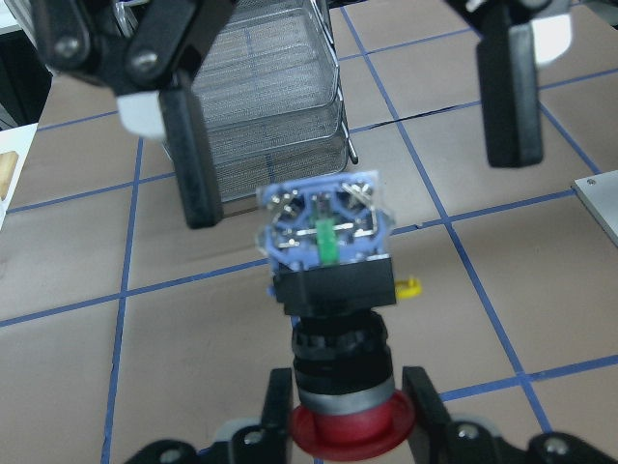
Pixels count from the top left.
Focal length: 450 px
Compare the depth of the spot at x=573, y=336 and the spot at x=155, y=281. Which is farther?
spot at x=155, y=281
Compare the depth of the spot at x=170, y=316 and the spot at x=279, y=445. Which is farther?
spot at x=170, y=316
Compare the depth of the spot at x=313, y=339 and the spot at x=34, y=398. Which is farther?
spot at x=34, y=398
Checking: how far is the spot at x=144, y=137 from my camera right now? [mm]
870
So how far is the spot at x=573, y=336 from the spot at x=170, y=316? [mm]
503
